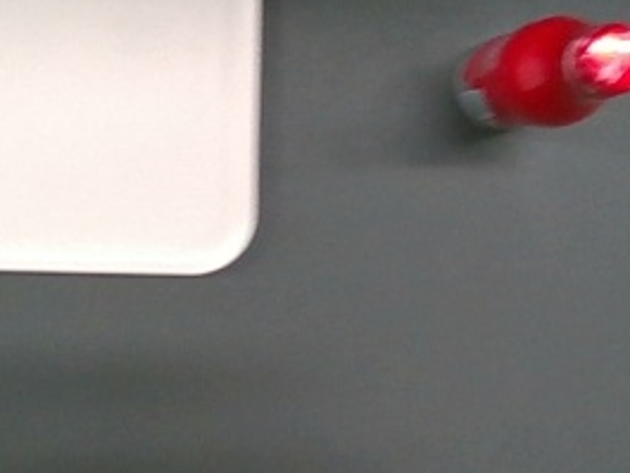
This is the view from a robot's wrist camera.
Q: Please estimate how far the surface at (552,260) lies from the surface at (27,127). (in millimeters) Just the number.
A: 312
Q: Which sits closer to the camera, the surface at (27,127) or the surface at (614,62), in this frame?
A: surface at (614,62)
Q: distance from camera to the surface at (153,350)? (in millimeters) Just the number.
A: 529
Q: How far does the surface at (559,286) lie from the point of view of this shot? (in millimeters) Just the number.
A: 543
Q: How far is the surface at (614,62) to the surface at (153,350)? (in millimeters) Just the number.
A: 305
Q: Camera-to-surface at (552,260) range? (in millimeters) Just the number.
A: 541
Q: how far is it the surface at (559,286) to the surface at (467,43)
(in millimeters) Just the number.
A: 152
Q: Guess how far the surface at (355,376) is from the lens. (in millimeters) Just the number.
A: 539
